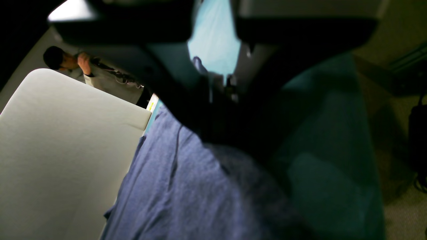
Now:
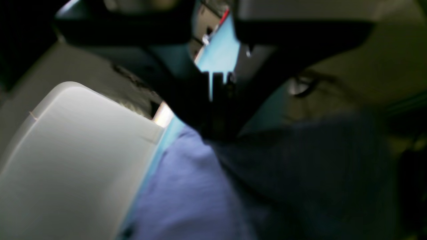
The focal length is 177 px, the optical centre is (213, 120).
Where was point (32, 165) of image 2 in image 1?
out of view
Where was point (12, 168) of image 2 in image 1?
out of view
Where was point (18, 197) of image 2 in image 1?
out of view
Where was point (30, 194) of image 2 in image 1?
out of view
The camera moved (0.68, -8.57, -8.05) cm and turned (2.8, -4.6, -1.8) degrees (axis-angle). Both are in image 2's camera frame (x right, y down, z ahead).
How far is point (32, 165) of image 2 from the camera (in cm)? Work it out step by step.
Match in image 1: out of view, so can't triangulate
Estimated depth ~ 65.7 cm
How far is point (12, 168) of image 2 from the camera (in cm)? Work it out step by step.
Match in image 1: out of view, so can't triangulate
Estimated depth ~ 62.0 cm
